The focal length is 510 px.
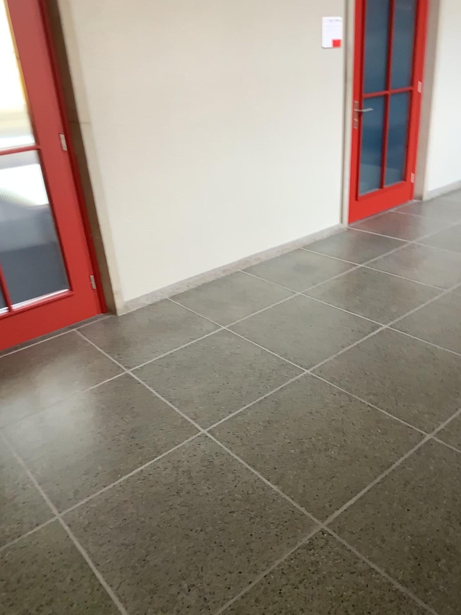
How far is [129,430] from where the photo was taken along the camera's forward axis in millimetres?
2316

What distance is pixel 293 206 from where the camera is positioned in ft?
13.8

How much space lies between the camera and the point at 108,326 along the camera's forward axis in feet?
10.6

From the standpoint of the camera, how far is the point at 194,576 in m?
1.63

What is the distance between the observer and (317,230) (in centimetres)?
447

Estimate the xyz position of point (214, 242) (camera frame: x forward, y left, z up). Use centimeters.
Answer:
(381, 13, 47)

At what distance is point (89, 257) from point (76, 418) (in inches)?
47.4

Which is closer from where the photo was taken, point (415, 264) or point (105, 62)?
point (105, 62)

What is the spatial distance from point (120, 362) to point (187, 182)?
53.7 inches

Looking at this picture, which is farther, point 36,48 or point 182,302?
point 182,302

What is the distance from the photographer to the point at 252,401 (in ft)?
8.05

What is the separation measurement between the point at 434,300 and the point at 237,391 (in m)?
1.55

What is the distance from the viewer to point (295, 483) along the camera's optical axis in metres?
1.97

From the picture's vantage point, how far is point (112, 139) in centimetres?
304

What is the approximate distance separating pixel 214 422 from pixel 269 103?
2474mm

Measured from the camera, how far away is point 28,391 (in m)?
2.64

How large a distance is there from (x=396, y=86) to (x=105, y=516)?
4.52m

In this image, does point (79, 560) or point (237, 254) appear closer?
point (79, 560)

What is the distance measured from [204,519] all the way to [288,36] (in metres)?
3.30

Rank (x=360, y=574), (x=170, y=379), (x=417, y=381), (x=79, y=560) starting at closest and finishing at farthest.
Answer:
(x=360, y=574)
(x=79, y=560)
(x=417, y=381)
(x=170, y=379)

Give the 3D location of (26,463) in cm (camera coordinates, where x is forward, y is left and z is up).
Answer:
(215, 86, -66)

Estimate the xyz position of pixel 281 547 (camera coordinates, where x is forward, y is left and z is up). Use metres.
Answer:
(1.70, -0.17, -0.81)

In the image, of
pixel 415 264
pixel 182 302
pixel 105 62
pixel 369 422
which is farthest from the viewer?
pixel 415 264
